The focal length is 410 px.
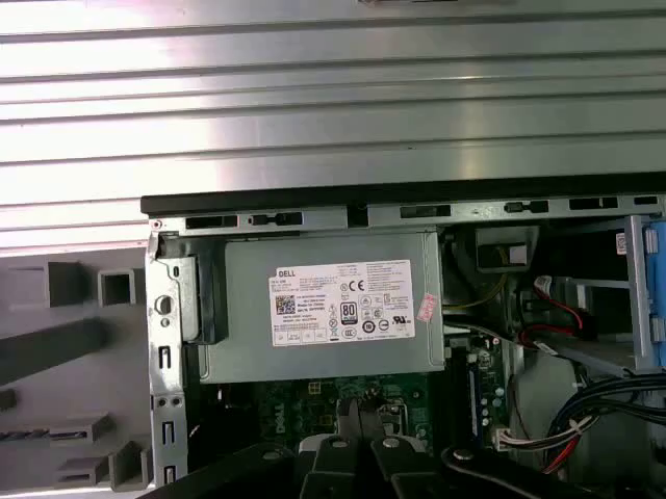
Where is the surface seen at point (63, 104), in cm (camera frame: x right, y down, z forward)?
(-24.9, -14.1, 38.0)

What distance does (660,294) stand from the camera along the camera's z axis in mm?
221

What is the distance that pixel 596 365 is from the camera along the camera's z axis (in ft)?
0.84

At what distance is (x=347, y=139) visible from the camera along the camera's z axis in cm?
38.5

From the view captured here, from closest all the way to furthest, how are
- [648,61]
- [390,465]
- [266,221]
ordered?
[390,465] → [266,221] → [648,61]

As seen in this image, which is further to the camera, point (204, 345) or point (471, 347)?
point (471, 347)

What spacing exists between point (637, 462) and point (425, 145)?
36.1 cm

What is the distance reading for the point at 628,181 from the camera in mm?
218

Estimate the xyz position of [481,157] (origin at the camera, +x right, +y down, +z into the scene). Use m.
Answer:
(0.141, -0.092, 0.388)

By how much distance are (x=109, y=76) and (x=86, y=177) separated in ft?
0.32

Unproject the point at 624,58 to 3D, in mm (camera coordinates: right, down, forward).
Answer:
(281, -188, 391)

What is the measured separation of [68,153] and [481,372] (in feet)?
1.39

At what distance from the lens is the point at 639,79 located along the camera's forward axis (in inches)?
15.36

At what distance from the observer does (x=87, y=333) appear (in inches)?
13.87

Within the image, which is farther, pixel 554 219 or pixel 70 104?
pixel 70 104

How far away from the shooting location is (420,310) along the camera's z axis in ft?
0.74

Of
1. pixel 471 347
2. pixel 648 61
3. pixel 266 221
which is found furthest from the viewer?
pixel 648 61

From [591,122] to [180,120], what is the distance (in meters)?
0.39

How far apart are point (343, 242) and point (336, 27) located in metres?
0.27

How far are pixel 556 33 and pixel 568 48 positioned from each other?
0.02 metres

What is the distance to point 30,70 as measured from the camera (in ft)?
1.25

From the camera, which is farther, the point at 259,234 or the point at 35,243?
the point at 35,243

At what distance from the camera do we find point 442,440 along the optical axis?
1.181 ft
